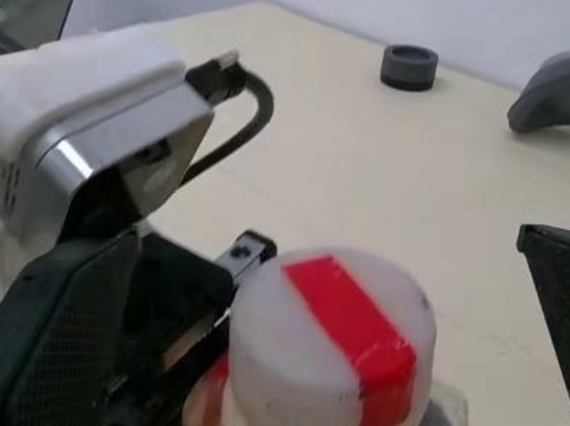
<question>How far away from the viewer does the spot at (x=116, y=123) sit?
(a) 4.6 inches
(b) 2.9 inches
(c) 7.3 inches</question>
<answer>(a) 4.6 inches</answer>
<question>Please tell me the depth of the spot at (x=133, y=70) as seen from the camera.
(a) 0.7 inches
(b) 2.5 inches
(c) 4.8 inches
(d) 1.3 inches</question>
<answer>(c) 4.8 inches</answer>
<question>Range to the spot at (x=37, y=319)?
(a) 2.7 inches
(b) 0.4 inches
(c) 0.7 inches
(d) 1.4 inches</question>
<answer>(a) 2.7 inches</answer>
